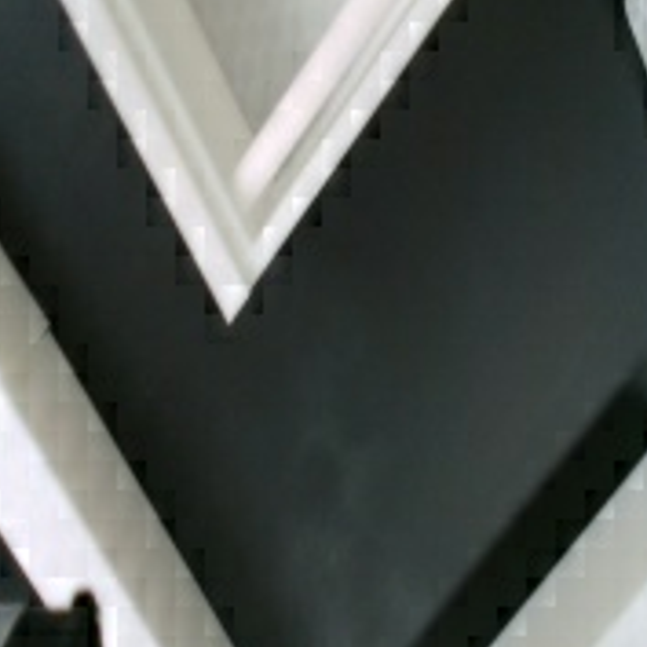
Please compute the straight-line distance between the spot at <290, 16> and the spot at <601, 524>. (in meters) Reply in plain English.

The real-world distance between the spot at <290, 16> and the spot at <601, 524> is approximately 0.144 m.

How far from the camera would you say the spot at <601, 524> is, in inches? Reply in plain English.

From the viewpoint of this photo, the spot at <601, 524> is 7.8 in away.

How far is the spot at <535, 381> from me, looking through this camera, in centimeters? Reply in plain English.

The depth of the spot at <535, 381> is 19.6 cm.

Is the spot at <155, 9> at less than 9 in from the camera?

yes

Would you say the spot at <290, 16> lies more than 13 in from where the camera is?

no

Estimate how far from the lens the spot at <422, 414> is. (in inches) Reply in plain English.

In this image, the depth of the spot at <422, 414> is roughly 7.8 in.

